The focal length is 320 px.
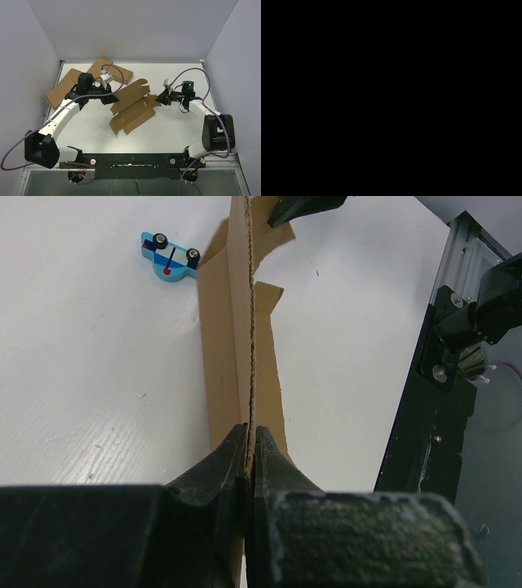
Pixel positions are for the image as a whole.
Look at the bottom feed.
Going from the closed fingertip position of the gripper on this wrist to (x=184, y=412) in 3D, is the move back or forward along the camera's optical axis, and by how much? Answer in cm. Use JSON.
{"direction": "forward", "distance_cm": 19.4}

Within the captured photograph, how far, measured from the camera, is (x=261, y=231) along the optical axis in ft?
0.996

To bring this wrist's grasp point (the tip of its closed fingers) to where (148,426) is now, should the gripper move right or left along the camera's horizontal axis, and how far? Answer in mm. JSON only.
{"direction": "left", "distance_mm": 115}

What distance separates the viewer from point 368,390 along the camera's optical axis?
0.449 m

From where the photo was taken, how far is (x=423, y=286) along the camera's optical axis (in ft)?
1.815

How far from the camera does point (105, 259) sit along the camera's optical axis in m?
0.351

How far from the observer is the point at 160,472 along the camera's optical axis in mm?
320

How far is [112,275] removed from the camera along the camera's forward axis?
34.9cm

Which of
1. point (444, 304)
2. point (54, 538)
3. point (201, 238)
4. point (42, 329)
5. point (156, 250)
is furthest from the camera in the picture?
point (444, 304)

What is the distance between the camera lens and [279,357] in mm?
406

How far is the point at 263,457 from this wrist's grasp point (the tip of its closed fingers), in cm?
4.9

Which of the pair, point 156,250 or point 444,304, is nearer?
point 156,250

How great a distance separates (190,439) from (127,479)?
72 mm

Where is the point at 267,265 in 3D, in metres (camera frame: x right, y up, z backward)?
(0.005, 0.176, -0.434)

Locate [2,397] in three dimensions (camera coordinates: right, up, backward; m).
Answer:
(-0.237, -0.003, -0.285)

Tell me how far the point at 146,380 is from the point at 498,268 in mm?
483

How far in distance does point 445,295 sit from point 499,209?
220 millimetres

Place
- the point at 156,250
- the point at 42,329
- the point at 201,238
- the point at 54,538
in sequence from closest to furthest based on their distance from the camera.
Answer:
1. the point at 54,538
2. the point at 42,329
3. the point at 156,250
4. the point at 201,238

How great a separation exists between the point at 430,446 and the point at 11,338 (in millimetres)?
528

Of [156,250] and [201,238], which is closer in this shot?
[156,250]

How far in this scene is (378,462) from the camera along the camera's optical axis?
426 mm

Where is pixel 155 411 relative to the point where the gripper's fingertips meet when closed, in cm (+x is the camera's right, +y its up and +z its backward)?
(-10.9, -0.2, -18.3)

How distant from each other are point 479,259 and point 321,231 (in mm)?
381

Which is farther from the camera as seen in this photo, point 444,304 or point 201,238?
point 444,304

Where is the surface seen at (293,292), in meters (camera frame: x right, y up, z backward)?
(0.041, 0.141, -0.440)

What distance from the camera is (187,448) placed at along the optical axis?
0.336m

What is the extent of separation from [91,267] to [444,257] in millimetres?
603
